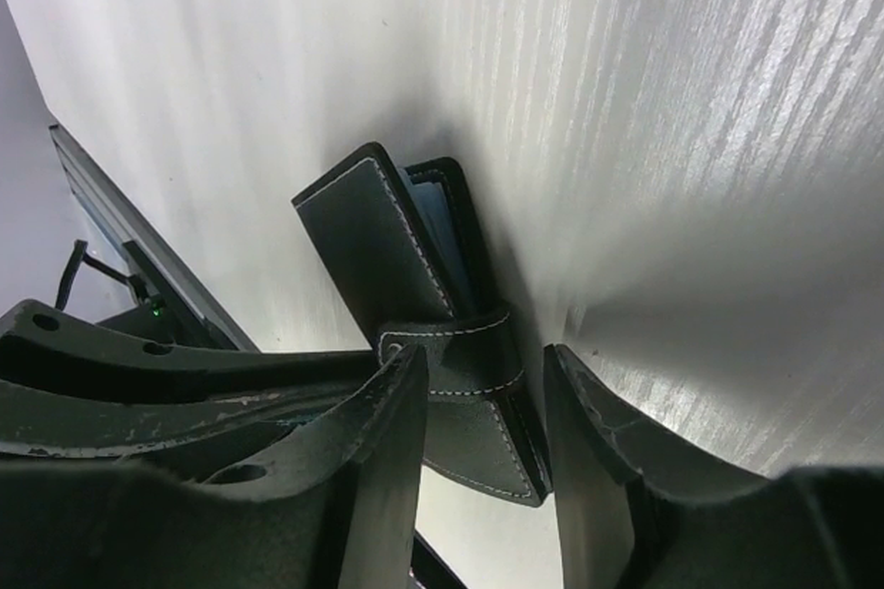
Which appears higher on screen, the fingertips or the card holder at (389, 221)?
The card holder at (389, 221)

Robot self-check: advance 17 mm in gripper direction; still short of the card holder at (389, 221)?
Yes

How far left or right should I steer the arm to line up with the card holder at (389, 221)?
Left by 24 mm

